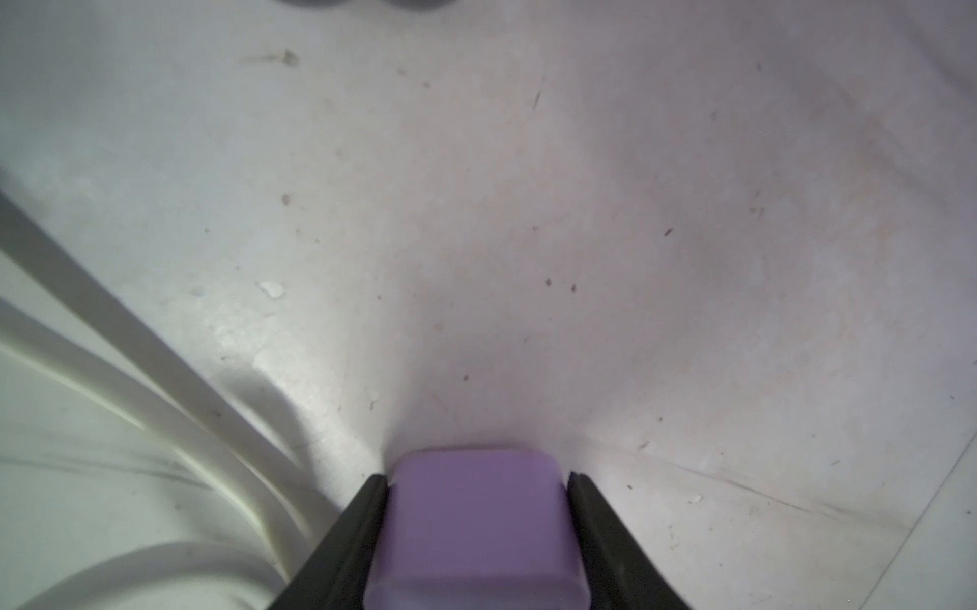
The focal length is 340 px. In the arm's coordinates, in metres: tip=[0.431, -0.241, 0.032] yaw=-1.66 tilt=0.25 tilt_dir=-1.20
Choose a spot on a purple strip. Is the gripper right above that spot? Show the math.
Purple strip: at (476, 534)
Where the gripper would land: (475, 467)
Gap right in the image ≈ -0.006 m
Gap up in the image ≈ 0.009 m, ignoring height (the point only appears below the landing spot because of the viewpoint)
Image right, in the arm's axes = (cos(yaw), sin(yaw)) = (cos(-1.66), sin(-1.66)) = (-0.089, -0.996)
Image up, in the arm's axes = (-sin(yaw), cos(yaw)) = (0.996, -0.089)
Move = gap right × image right + gap up × image up = -0.006 × (-0.089, -0.996) + 0.009 × (0.996, -0.089) = (0.009, 0.005) m
Target = tip + move = (0.431, -0.241) + (0.009, 0.005) = (0.440, -0.236) m
Distance to move = √(0.009² + 0.005²) = 0.010 m
Lined up (within 0.02 m)? 0.010 < 0.02, so yes
